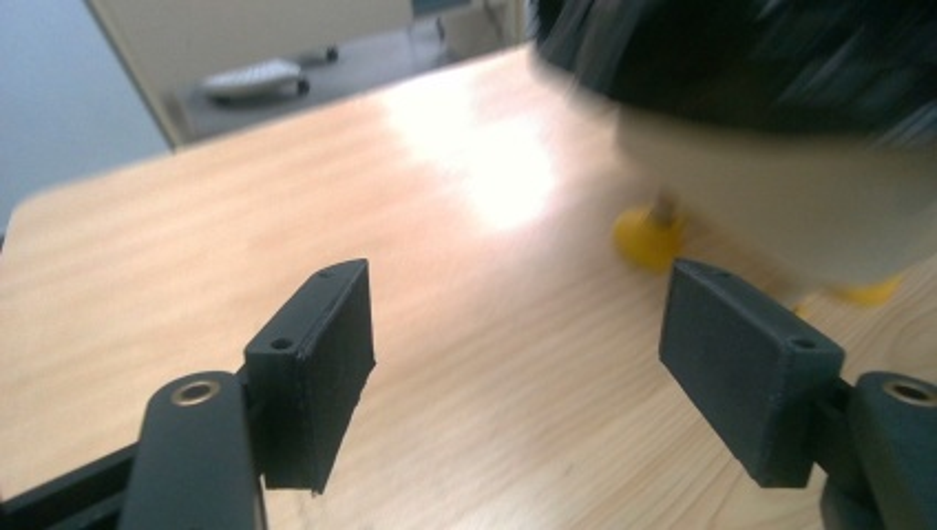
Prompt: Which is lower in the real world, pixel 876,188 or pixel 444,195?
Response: pixel 444,195

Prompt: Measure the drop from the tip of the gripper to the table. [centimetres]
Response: 12.8

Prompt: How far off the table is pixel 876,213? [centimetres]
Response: 9.5

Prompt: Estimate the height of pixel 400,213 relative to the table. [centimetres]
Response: 0.0

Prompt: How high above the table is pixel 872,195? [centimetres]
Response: 10.2

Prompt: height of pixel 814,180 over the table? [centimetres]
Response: 10.3

